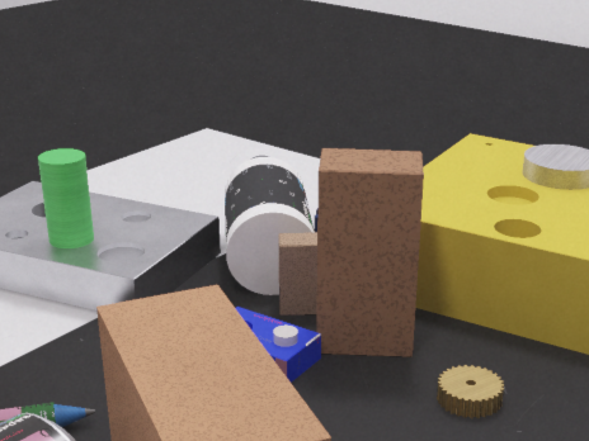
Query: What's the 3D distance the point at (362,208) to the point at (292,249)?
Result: 8.0 cm
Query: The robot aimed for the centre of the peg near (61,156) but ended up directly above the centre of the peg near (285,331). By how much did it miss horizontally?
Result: 18.3 cm
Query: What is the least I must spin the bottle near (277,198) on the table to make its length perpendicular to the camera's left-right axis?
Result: 4°
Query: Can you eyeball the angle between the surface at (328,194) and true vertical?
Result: 0°
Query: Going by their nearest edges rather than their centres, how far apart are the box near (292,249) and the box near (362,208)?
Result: 1.2 cm
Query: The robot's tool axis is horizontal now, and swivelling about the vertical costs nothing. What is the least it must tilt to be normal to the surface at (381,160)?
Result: 90°
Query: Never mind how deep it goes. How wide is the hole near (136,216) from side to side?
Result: 2.1 cm
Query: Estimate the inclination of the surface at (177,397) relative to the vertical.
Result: 90°
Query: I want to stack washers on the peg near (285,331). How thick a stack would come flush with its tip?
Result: 0.6 cm
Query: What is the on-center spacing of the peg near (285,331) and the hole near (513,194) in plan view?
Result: 19.1 cm
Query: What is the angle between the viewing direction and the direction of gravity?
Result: 67°
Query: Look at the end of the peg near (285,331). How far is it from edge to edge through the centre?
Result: 1.4 cm
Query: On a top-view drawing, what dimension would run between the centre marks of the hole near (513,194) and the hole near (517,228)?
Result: 5.6 cm
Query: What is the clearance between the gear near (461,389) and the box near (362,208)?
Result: 3.5 cm
